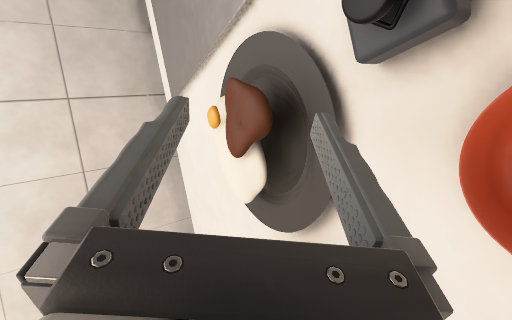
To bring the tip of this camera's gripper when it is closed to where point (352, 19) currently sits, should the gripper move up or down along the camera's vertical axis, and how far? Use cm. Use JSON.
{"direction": "up", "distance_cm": 9.5}

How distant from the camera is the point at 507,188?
0.20 m

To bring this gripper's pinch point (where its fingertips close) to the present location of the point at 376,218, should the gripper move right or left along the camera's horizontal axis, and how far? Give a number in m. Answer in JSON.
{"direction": "right", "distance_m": 0.045}

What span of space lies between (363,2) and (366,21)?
1.5 cm

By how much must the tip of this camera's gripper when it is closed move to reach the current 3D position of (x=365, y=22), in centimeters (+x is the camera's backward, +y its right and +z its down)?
(-4.9, 9.6, -8.8)

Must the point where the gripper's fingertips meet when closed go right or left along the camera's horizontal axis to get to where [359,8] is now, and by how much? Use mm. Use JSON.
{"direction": "right", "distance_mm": 90}

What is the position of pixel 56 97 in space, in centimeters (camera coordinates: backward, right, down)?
(-99.3, -78.3, -24.5)

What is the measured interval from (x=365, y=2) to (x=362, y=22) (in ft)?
0.05

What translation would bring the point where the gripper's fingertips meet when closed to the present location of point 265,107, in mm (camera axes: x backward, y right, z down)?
(-214, 17, -50)

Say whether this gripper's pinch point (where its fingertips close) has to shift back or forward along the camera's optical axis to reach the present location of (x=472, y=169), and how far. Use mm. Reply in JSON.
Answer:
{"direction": "forward", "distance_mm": 27}

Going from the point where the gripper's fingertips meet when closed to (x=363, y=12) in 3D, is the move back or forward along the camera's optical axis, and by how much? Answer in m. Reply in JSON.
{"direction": "forward", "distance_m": 0.046}

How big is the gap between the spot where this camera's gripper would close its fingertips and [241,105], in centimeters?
24.2

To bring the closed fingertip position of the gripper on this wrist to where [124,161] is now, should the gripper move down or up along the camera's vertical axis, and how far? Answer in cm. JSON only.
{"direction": "down", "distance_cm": 2.9}

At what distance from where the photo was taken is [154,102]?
1.18 m

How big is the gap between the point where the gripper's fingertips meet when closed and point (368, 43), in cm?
16.0

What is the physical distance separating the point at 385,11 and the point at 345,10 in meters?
0.04

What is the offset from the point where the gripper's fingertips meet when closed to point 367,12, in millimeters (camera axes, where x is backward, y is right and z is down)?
(-43, 95, -94)

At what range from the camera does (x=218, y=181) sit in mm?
742

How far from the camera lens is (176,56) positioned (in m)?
0.82

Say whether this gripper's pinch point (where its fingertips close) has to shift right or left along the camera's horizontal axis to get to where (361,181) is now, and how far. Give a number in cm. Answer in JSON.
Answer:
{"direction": "right", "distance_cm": 4.7}
